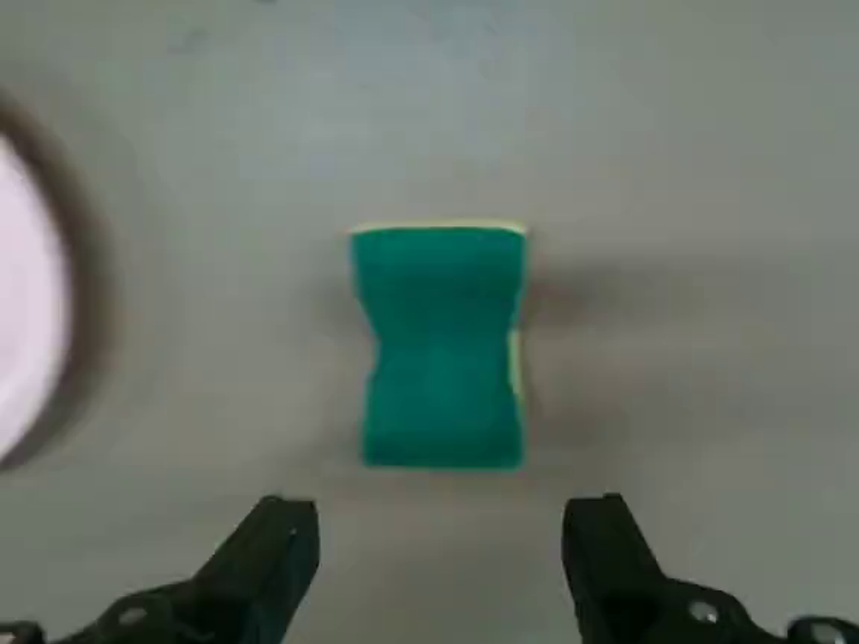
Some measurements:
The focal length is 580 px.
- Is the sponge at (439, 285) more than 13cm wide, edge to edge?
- no
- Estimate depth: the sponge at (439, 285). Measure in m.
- 0.226m
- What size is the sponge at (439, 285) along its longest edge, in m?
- 0.099m
